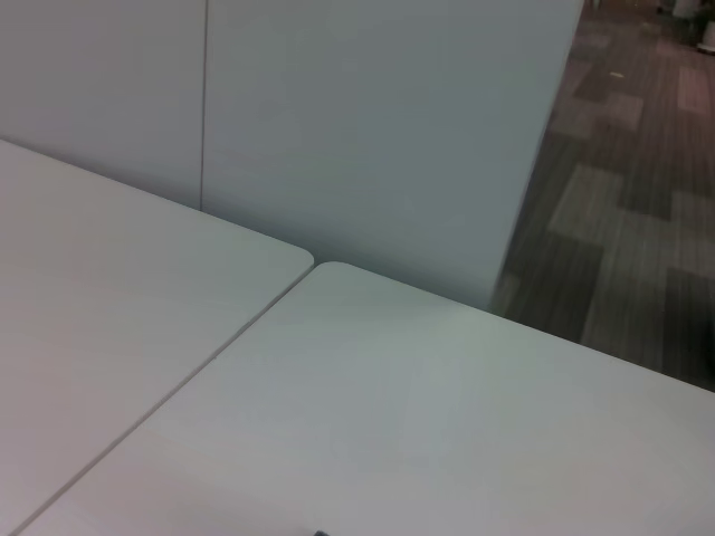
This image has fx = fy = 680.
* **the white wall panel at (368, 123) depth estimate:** 75.2 centimetres
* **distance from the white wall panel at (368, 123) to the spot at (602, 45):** 605.9 centimetres
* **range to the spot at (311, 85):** 75.9 centimetres
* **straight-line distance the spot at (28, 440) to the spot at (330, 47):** 47.9 centimetres
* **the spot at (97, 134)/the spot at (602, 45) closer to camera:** the spot at (97, 134)
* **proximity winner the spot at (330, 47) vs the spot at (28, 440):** the spot at (28, 440)
